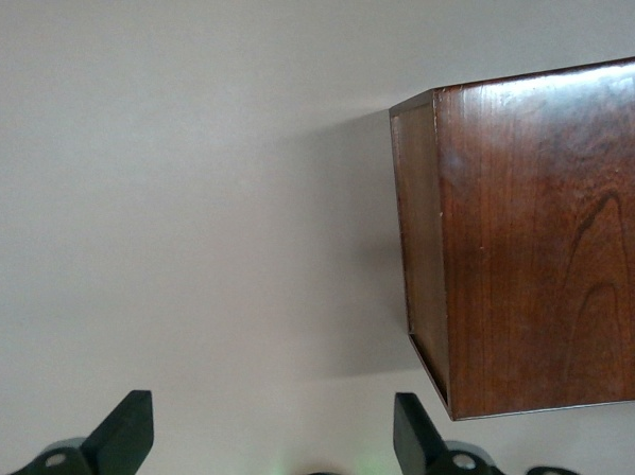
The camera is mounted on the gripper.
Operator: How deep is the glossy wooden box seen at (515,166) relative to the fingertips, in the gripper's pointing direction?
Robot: About 22.4 centimeters.
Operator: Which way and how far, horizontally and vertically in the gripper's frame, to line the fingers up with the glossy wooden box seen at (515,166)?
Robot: 20.9 centimeters to the right, then 12.8 centimeters up.
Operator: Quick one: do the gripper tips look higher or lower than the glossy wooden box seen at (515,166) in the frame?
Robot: Lower.
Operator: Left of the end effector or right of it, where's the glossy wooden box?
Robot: Right.
